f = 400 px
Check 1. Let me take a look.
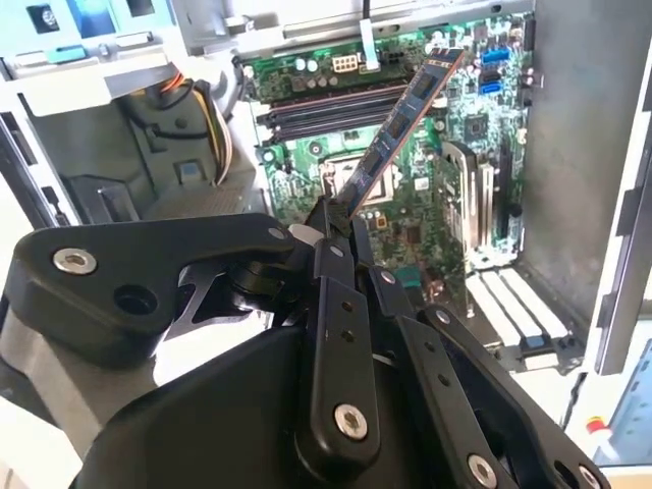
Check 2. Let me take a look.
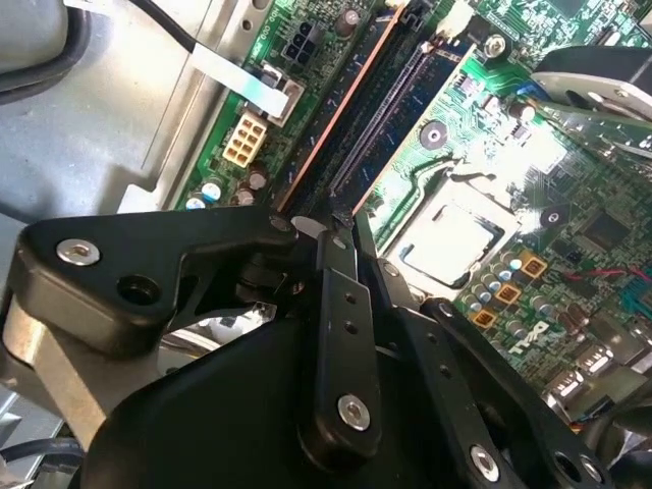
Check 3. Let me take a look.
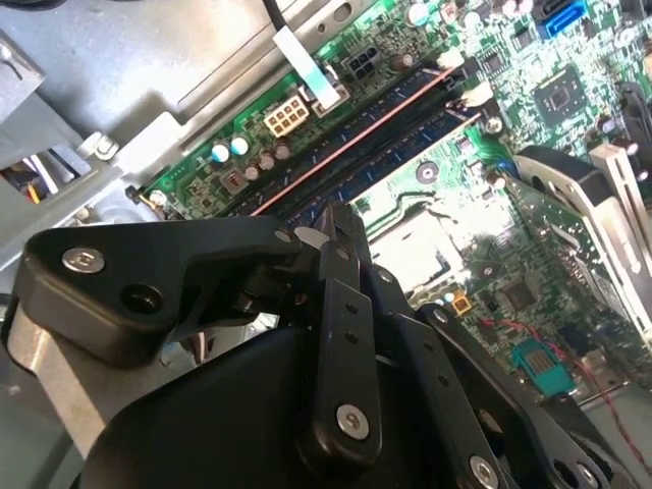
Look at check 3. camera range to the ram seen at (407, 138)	183 millimetres
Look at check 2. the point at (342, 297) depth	93 millimetres
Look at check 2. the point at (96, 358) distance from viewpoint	66 millimetres
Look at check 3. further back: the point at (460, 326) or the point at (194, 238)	the point at (460, 326)
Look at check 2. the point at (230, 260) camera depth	98 millimetres
